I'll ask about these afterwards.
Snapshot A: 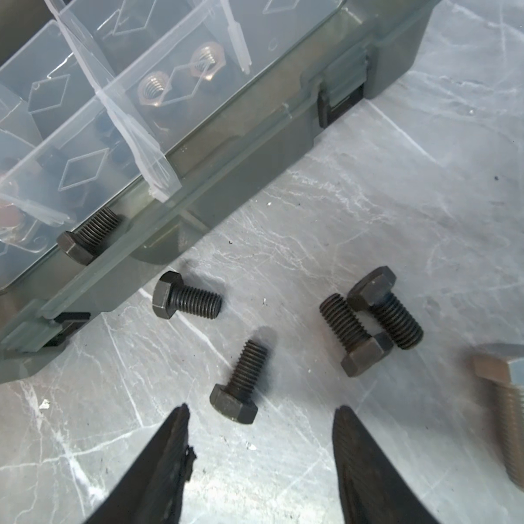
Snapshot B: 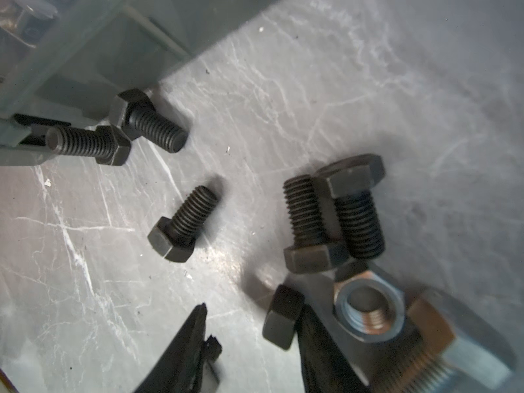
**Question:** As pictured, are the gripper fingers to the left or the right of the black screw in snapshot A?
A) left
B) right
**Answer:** B

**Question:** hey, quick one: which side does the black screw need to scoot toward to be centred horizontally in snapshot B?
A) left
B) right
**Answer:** B

